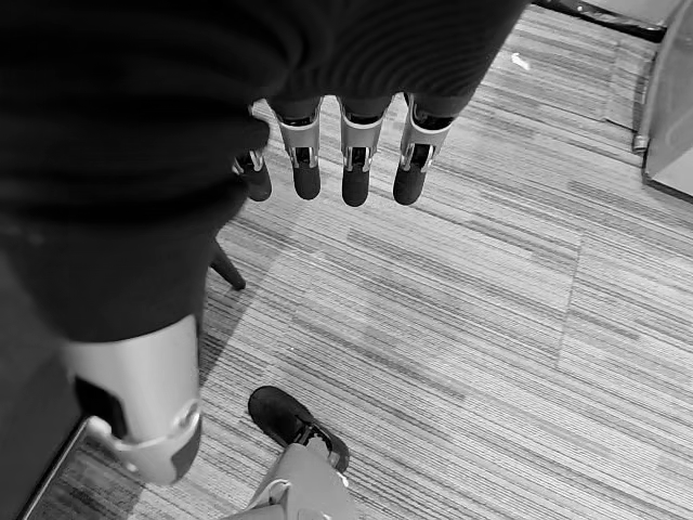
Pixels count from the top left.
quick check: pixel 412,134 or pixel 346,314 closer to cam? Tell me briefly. In the comparison between pixel 412,134 and pixel 346,314, the closer to the camera is pixel 412,134.
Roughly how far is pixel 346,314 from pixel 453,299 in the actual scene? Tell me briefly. Measured in 3D, the distance from pixel 346,314 to pixel 453,299 is 0.199 meters.
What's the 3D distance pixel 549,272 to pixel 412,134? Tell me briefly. The 3D distance between pixel 549,272 and pixel 412,134 comes to 0.647 meters.
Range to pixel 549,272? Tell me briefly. From where the picture was taken, pixel 549,272 is about 0.649 meters away.
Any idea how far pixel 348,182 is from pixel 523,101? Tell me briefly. Pixel 523,101 lies at a distance from pixel 348,182 of about 0.851 meters.
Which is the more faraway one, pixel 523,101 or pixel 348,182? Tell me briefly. Depth comparison of pixel 523,101 and pixel 348,182: the farther is pixel 523,101.
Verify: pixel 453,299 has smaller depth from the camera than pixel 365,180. no
